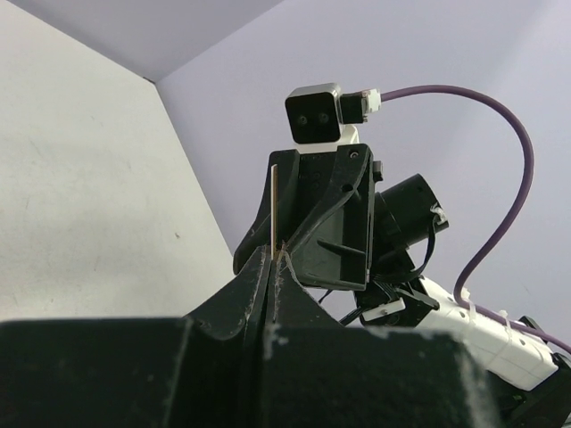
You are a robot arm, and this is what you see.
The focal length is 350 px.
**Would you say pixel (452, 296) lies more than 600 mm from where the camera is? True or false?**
False

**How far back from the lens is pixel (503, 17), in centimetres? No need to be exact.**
Approx. 68 cm

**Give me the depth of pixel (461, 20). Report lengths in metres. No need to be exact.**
Approx. 0.70 m

